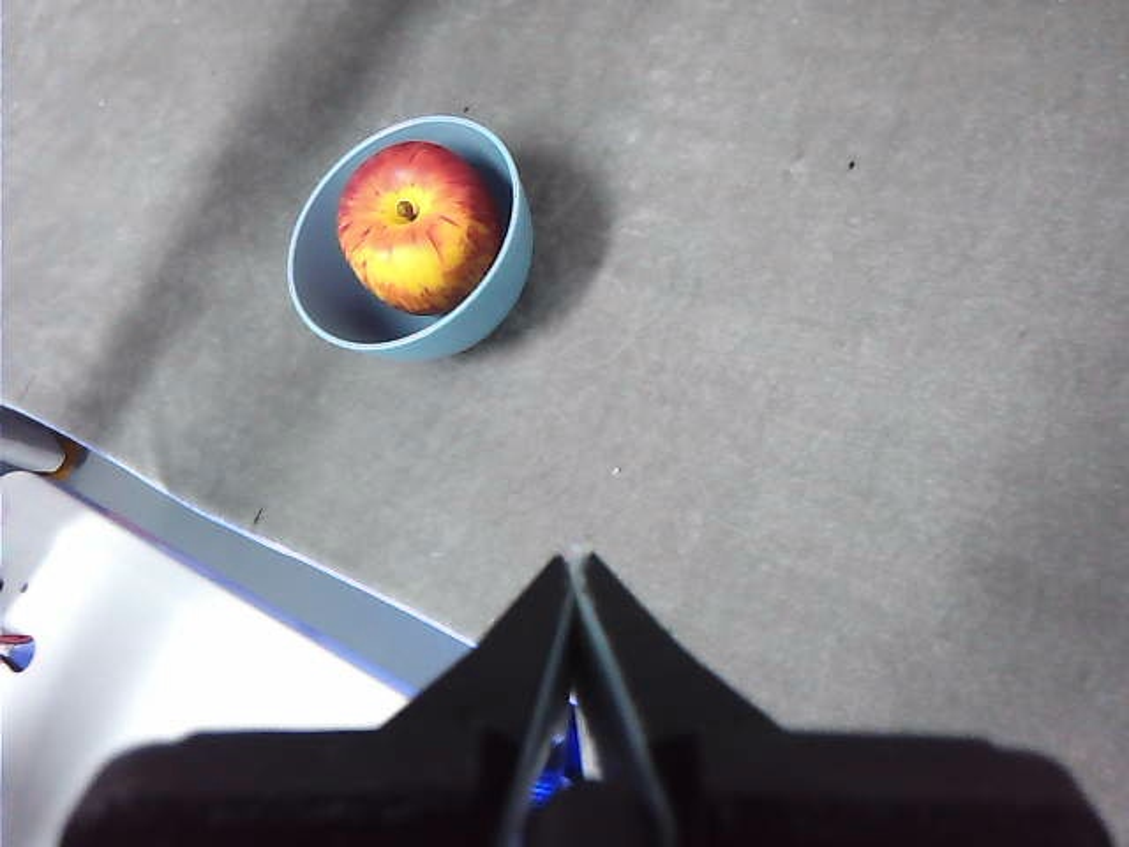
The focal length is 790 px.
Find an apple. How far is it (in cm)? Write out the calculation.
Location: (417, 212)
Endpoints: (362, 282), (474, 170)
Apparent span = √((474 - 362)² + (282 - 170)²) = 158 px
Real span ≈ 7.1 cm
Distance from the camera = focal length × real span / apparent span = 790 × 7.1 / 158 = 35.5 cm
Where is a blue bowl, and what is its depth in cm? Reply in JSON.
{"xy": [330, 299], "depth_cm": 37.9}
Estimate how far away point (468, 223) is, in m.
0.351
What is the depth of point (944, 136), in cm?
34.1
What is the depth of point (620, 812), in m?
0.074
